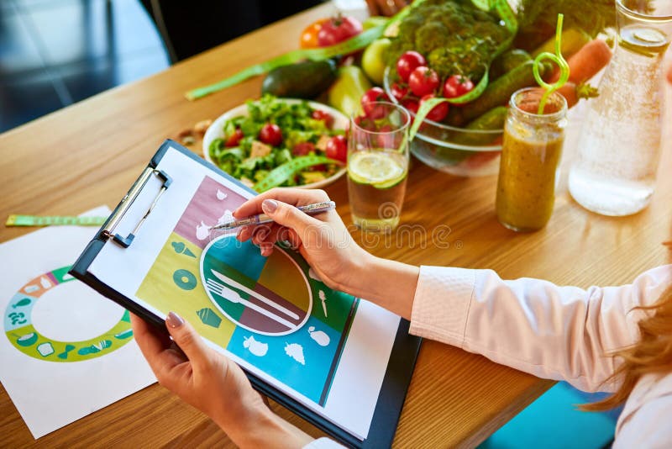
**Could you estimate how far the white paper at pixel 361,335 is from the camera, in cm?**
Around 89.6 centimeters.

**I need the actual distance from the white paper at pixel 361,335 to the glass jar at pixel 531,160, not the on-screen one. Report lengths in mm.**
Close to 256 millimeters.

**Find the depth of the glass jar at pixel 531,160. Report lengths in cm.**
Depth: 96.1 centimeters.

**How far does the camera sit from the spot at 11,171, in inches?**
43.4 inches.

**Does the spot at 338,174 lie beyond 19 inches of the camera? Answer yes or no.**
Yes

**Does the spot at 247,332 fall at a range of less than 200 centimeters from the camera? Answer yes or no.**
Yes

